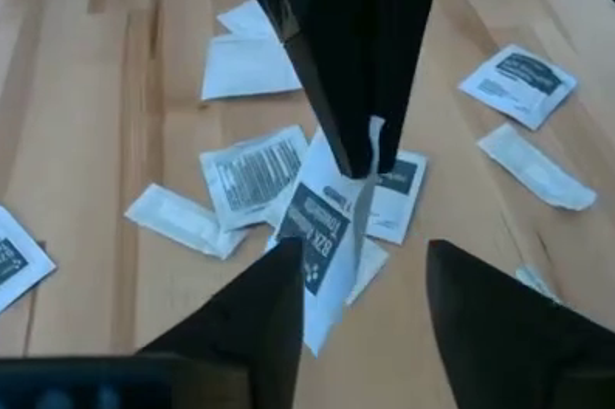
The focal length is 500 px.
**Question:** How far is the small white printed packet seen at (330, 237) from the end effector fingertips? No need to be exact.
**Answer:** about 1 centimetre

